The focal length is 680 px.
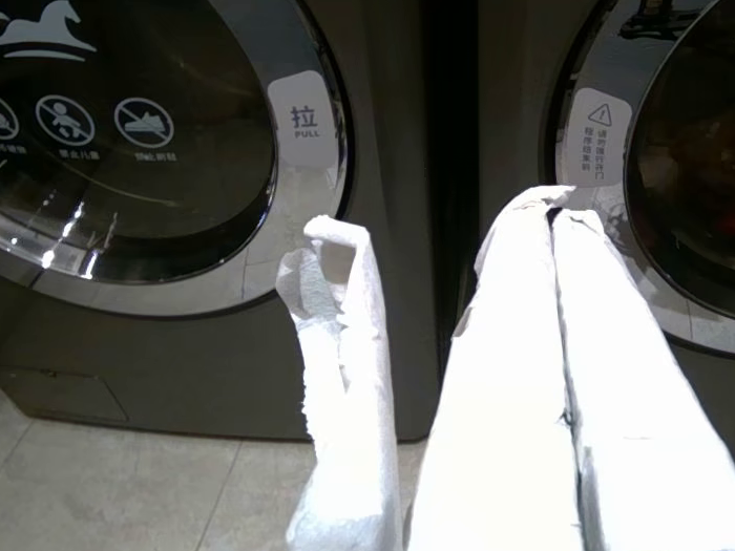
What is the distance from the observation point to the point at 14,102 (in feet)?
2.37

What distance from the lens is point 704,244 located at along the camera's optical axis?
0.67 metres

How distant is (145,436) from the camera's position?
1.16 metres

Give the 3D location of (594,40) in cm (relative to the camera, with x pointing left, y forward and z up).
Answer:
(-18.2, 53.5, 19.2)

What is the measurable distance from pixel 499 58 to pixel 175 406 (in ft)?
2.42

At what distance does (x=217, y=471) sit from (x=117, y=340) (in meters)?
0.27

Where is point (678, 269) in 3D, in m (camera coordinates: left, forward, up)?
(-0.325, 0.688, 0.007)

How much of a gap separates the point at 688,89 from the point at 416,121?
252 mm

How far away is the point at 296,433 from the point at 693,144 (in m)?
0.73

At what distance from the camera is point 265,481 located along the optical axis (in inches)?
42.33

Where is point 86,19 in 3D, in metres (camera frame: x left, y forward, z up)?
(0.243, 0.643, 0.225)

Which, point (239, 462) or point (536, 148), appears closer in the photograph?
point (536, 148)

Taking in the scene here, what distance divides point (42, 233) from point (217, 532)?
1.567 ft

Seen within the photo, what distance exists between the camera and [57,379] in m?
1.08

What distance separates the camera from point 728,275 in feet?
2.29

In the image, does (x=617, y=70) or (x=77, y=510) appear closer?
(x=617, y=70)

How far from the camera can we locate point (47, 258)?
85.6cm

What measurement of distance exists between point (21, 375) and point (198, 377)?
280mm

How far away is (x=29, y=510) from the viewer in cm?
110.6

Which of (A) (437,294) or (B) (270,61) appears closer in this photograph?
(B) (270,61)

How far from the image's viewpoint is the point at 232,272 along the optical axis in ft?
2.68
